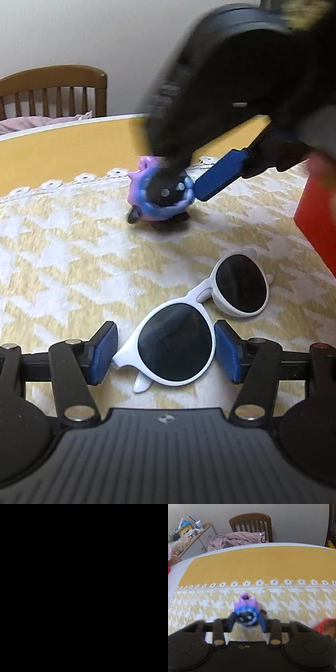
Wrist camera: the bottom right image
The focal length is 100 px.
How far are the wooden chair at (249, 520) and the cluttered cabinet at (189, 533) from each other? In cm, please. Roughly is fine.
58

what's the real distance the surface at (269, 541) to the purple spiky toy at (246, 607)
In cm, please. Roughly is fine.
82

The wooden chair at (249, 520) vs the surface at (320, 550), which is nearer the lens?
surface at (320, 550)

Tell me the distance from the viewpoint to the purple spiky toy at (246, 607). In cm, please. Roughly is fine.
13

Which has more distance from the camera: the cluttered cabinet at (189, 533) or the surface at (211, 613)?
cluttered cabinet at (189, 533)

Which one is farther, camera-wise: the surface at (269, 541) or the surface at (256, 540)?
surface at (269, 541)

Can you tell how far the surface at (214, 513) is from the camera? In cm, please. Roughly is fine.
71

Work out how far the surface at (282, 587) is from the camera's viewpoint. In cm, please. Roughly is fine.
22

